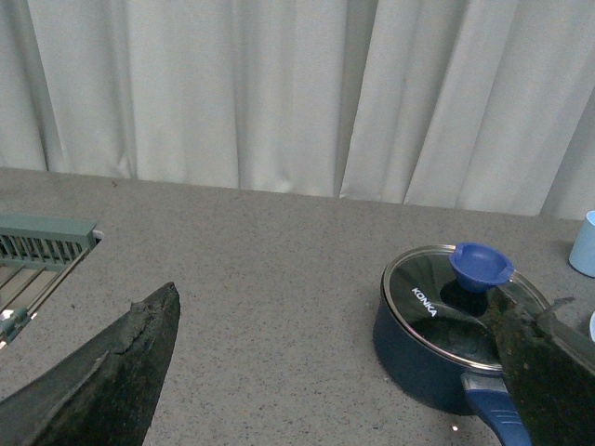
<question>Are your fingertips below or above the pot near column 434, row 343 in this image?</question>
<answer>The fingertips appear above the pot near column 434, row 343 in the image.</answer>
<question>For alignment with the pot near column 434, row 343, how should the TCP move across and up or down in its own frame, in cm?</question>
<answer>The gripper should go 11.3 centimeters right and 18.7 centimeters down.</answer>
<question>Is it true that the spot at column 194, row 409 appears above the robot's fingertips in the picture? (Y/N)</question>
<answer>N.</answer>
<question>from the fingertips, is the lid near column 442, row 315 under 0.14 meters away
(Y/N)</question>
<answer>N</answer>
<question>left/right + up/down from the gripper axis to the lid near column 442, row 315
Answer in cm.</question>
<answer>Go 13.0 centimeters right and 18.3 centimeters down.</answer>
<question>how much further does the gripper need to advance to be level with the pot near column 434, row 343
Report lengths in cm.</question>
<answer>15.5 centimeters in the pointing direction.</answer>
